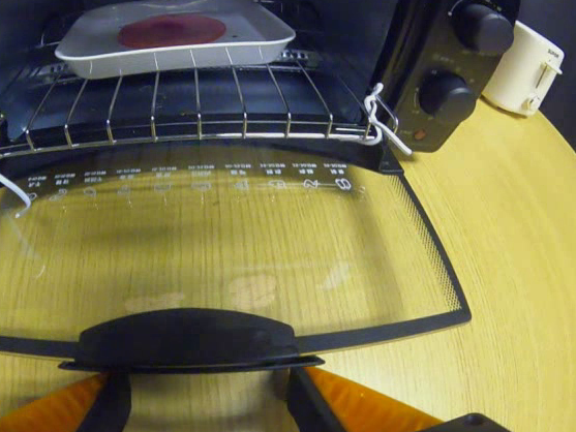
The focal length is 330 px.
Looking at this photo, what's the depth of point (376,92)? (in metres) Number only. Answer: 0.197
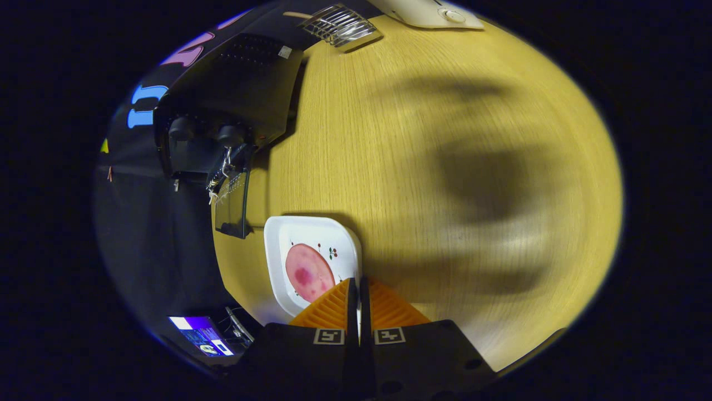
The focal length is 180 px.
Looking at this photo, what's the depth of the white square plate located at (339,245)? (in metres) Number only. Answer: 0.158
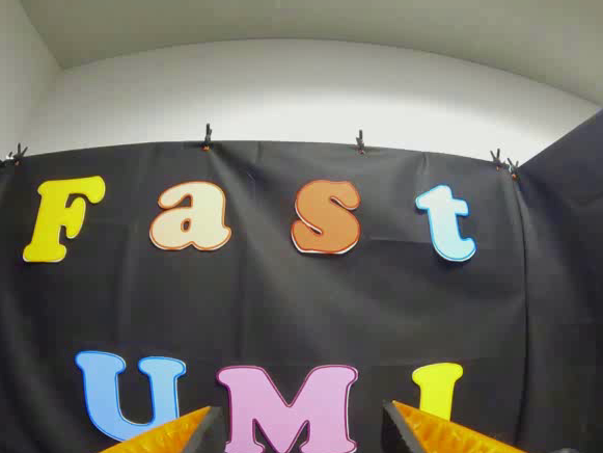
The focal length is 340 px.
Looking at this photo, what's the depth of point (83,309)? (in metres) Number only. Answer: 0.739
